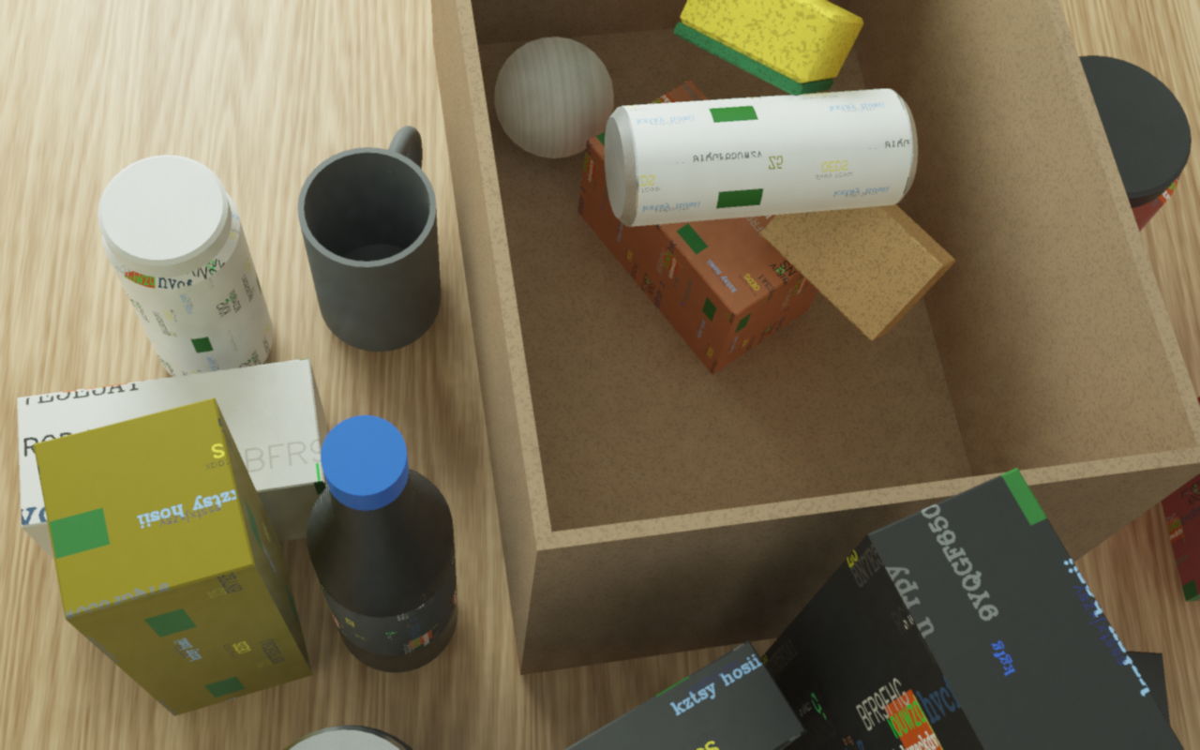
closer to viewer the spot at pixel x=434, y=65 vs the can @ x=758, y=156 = The can @ x=758, y=156
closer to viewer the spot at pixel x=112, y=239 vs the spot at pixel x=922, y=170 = The spot at pixel x=112, y=239
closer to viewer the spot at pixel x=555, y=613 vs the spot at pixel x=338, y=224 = The spot at pixel x=555, y=613
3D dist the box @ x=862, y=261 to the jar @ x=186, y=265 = 31.2 cm
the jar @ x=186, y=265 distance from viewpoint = 62.7 cm
